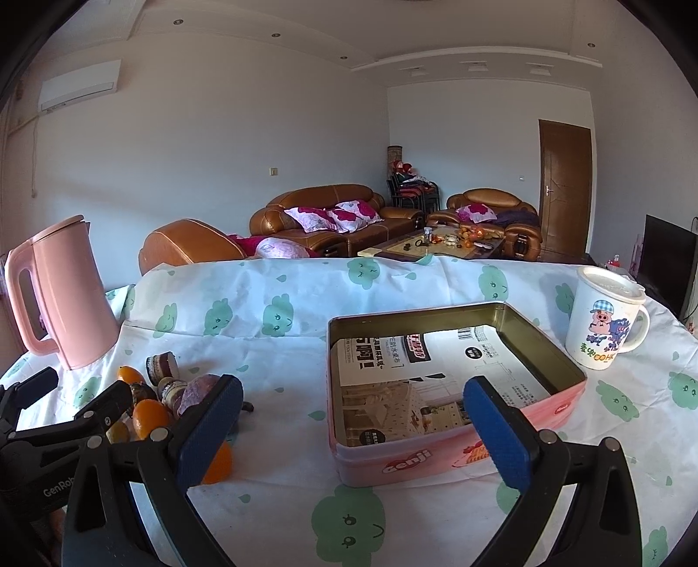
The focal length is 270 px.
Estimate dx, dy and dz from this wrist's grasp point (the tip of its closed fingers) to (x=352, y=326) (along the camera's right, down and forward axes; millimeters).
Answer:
(-1, -10, 137)

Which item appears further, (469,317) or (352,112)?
(352,112)

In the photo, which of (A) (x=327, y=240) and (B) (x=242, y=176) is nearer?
(A) (x=327, y=240)

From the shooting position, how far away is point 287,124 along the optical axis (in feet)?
8.385

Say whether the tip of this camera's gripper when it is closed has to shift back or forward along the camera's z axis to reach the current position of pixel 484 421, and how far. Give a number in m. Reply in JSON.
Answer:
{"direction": "back", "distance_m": 0.048}

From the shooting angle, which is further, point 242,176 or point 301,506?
point 242,176

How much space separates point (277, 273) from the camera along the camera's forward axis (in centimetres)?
35.9

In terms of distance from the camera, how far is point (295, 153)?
2.769 metres

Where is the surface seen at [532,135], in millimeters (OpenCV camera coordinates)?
(2732, -2499, 2798)

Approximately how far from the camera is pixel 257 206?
258.9 centimetres

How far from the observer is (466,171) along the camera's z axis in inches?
143.12

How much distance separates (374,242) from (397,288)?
7.894 feet

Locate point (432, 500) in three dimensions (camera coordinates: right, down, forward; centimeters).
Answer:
(5.1, 12.6, 12.9)

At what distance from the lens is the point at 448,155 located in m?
3.689

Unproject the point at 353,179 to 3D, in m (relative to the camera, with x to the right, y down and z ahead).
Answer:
(0.024, -1.759, 3.622)

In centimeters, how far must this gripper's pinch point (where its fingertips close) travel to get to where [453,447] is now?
7.8

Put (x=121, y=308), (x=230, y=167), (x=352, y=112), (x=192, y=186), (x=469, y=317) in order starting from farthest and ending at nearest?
(x=352, y=112) → (x=230, y=167) → (x=192, y=186) → (x=121, y=308) → (x=469, y=317)

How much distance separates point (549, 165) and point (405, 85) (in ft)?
9.031

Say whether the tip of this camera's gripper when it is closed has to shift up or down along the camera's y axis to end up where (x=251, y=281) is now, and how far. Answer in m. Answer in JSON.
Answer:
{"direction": "up", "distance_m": 0.063}

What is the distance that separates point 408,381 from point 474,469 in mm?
105

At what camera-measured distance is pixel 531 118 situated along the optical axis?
267.6 centimetres

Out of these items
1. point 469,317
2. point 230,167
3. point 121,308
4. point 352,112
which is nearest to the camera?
point 469,317

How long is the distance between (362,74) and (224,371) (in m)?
4.659

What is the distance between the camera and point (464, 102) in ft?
10.324

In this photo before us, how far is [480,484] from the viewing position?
0.433 feet

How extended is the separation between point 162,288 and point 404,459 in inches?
16.51

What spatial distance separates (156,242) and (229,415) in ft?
5.157
